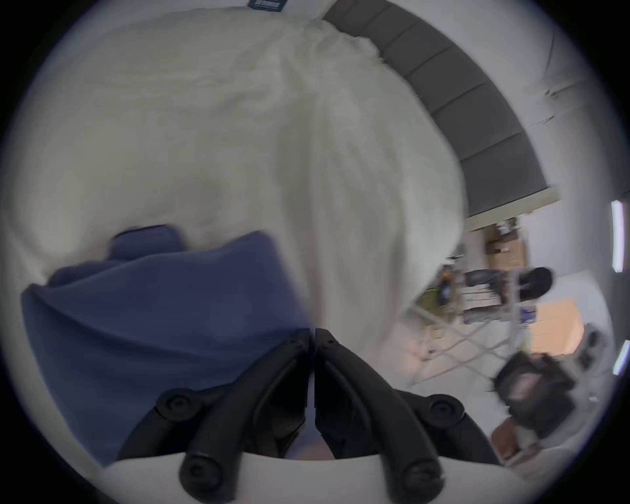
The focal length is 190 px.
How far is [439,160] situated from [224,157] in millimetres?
452

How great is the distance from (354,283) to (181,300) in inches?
5.95

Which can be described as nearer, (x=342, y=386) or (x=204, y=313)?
(x=342, y=386)

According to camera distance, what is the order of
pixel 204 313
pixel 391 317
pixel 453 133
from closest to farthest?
pixel 204 313 < pixel 391 317 < pixel 453 133

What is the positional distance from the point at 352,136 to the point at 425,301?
1.38m

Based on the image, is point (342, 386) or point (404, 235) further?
point (404, 235)

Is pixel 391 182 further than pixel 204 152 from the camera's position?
Yes

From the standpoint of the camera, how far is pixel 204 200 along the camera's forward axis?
4.84 inches

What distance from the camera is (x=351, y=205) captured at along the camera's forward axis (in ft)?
0.64

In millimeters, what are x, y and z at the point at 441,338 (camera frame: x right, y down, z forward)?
(1011, 689, 1172)

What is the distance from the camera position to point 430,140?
34.8cm

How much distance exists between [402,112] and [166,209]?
0.47 metres

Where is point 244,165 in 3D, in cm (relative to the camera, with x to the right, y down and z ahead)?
(-6.1, -7.5, 14.2)

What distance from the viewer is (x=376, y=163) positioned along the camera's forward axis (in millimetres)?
228

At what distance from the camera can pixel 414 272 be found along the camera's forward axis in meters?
0.24

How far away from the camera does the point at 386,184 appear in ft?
0.75

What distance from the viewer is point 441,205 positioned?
31.8 cm

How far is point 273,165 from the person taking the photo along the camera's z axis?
0.16m

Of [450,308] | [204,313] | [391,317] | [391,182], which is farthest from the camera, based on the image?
[450,308]

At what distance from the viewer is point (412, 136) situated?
0.31 metres

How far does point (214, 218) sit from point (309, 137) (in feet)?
0.44

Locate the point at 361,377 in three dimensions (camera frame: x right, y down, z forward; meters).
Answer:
(0.018, 0.048, 0.060)

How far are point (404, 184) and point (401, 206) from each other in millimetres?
45
